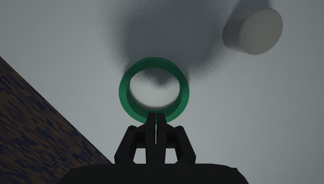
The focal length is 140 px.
Input: Is the cylinder at x=253, y=31 more remote from the camera than the spot at x=170, y=46? (Y/N)
Output: N
Input: Distance from camera: which is greater, the spot at x=19, y=178 or the spot at x=37, y=133? Answer in a sentence.
Output: The spot at x=19, y=178 is further.
Input: How far away from the viewer does the spot at x=268, y=164 sit? Answer in a sentence.
Output: Its depth is about 28.0 centimetres.
Input: Tell me by how much the spot at x=71, y=113 is farther from the camera than the spot at x=122, y=58. Answer in a sentence.
Output: The spot at x=71, y=113 is 3.1 centimetres farther back.
Input: Estimate depth: the spot at x=171, y=53. Answer in a sentence.
Output: The spot at x=171, y=53 sits about 19.0 centimetres away.
Input: Report the point-to-point distance between the cylinder at x=253, y=31 and the spot at x=171, y=53. Answer in a sentence.
Output: I get 9.4 centimetres.
